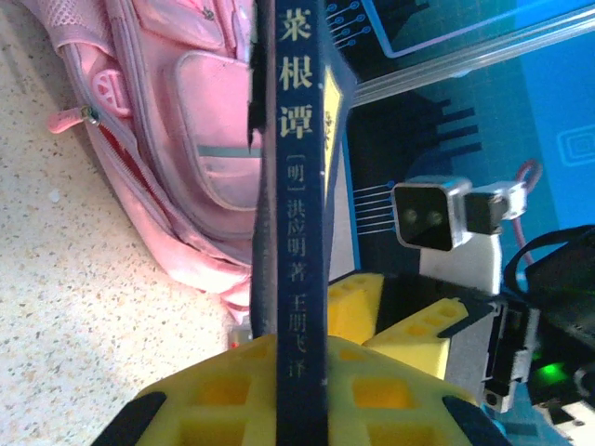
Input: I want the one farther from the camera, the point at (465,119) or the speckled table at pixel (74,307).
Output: I think the point at (465,119).
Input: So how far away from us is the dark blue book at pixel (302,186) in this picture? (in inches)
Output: I'd estimate 2.4 inches.
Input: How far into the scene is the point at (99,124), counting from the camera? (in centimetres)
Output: Looks like 25.6 centimetres.
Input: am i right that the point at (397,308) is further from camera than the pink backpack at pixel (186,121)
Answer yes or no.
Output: no
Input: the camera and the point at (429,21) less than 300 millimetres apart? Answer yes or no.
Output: no
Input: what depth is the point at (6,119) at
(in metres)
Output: Estimated at 0.235 metres.
